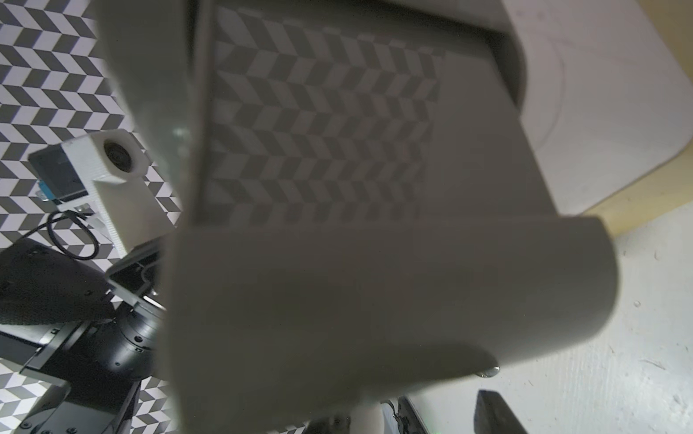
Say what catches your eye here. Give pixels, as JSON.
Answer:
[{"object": "open drawer", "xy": [404, 302]}]

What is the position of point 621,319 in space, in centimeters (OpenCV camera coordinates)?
(16.3, 5.6, 15.7)

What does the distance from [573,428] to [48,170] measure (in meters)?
0.398

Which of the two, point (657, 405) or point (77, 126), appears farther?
point (77, 126)

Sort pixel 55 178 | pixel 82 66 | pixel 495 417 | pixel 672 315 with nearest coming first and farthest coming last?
pixel 495 417 → pixel 672 315 → pixel 55 178 → pixel 82 66

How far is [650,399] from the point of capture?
14.4 centimetres

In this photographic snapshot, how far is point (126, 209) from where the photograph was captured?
24.5cm

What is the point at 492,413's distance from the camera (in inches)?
2.85

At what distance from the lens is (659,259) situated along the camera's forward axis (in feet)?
0.454

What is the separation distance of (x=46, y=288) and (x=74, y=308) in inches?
0.87

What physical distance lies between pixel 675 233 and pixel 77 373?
42.5 centimetres

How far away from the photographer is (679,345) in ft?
0.431

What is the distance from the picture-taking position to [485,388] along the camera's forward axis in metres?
0.280

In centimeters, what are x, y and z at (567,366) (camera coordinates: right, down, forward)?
(15.7, 9.8, 19.1)

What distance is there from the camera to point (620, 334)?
15.7cm

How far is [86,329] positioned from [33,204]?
37.1 cm

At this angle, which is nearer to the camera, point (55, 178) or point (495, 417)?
point (495, 417)

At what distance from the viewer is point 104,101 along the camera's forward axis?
0.522 m
